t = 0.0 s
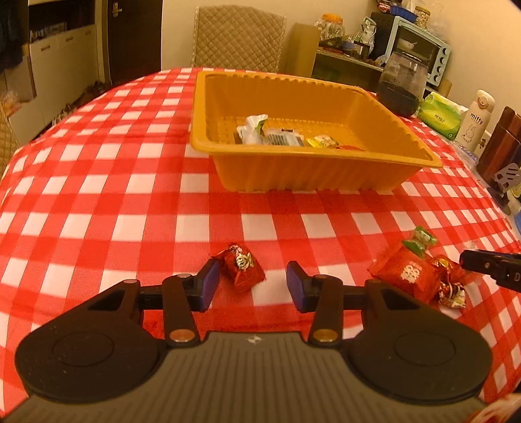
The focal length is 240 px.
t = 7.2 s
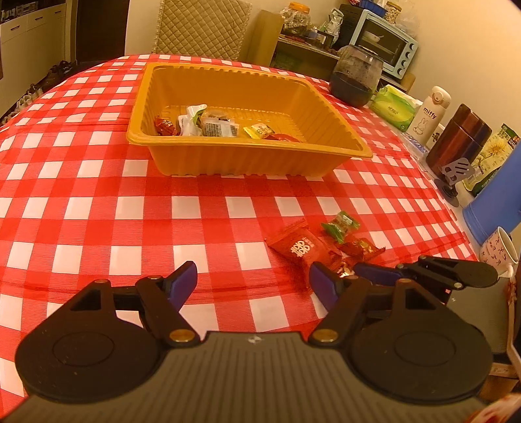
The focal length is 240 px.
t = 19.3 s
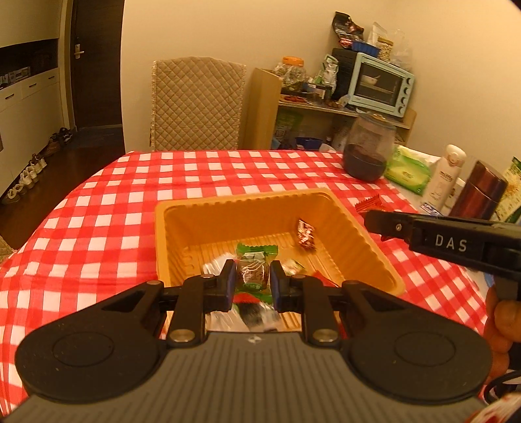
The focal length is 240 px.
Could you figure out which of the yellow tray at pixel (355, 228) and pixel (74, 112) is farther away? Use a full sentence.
Of the yellow tray at pixel (355, 228) and pixel (74, 112), the one farther from the camera is pixel (74, 112).
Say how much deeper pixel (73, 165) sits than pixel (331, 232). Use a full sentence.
How much farther pixel (73, 165) is than pixel (331, 232) from the camera: 1.404 m.
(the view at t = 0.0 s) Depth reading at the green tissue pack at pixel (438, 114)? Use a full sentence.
The camera is separated from the green tissue pack at pixel (438, 114) by 0.526 m.
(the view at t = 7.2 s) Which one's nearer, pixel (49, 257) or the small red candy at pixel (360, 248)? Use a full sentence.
Of pixel (49, 257) and the small red candy at pixel (360, 248), the shallower in depth is pixel (49, 257).
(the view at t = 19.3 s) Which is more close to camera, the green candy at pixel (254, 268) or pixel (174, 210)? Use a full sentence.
Measured from the camera, the closer of the green candy at pixel (254, 268) and pixel (174, 210) is the green candy at pixel (254, 268).
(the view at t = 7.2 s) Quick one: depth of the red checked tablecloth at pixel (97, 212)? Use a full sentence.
Relative to the camera, the red checked tablecloth at pixel (97, 212) sits at a depth of 0.192 m.
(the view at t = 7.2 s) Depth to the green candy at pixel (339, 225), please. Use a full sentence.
Looking through the camera, the green candy at pixel (339, 225) is about 0.253 m away.
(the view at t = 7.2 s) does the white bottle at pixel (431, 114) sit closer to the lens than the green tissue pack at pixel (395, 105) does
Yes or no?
yes
